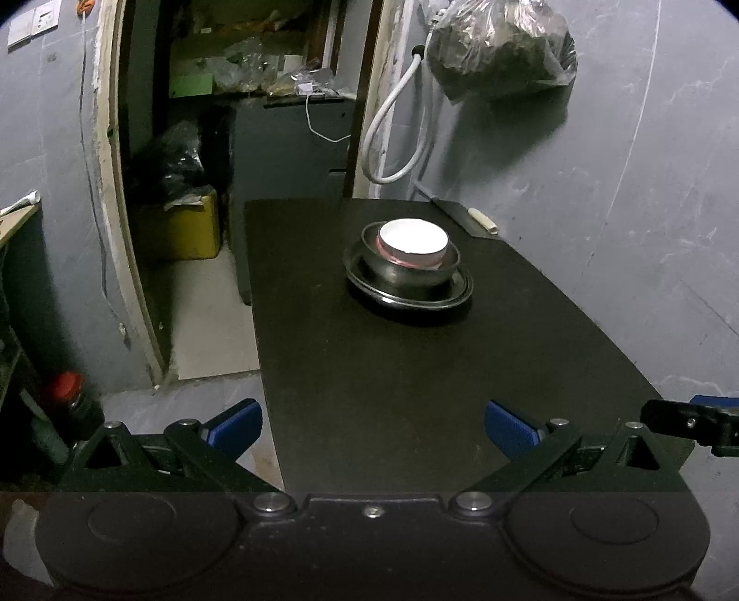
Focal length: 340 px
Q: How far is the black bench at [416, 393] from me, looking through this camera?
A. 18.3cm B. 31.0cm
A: B.
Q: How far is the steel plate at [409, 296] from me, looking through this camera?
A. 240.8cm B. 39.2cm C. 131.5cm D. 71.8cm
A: B.
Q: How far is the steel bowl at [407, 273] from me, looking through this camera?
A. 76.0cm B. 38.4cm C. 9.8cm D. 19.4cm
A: B.
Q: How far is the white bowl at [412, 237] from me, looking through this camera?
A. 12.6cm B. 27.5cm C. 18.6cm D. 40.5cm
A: D.
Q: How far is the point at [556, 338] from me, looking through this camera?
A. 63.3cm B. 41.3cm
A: B.
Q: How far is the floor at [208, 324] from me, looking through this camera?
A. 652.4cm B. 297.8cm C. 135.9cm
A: C.
